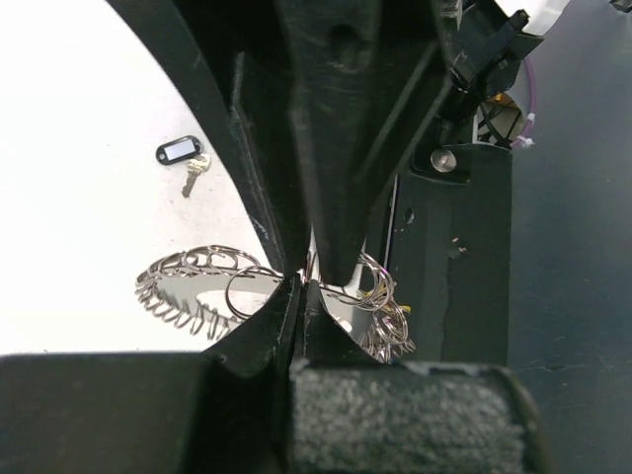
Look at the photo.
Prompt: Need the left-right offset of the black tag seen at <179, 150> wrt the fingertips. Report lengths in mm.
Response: It comes to 142 millimetres to the left.

